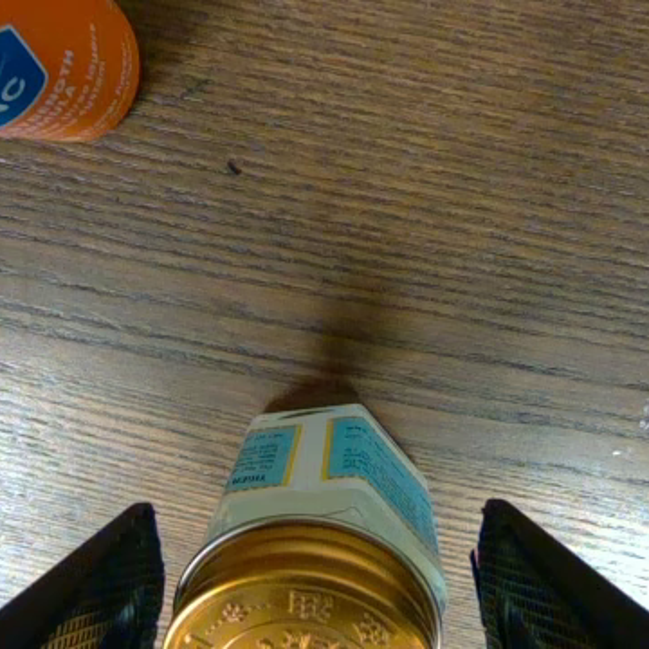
- Starting a slow upward pan at the bottom of the picture, which would a viewer see before the other: the gold-lidded jar at 296,585 or the bottle at 11,69?
= the gold-lidded jar
- If you widened the canvas to add room next to the bottle at 11,69 on the side away from the gold-lidded jar at 296,585, which edge would you extend, left or right?
= left
- Would a rightward swipe starting at the gold-lidded jar at 296,585, as seen by the camera, head toward the bottle at 11,69?
= no
- Measuring in pixels up from the bottom edge of the photo, is the gold-lidded jar at 296,585 at a lesser height than the bottle at 11,69?
= yes
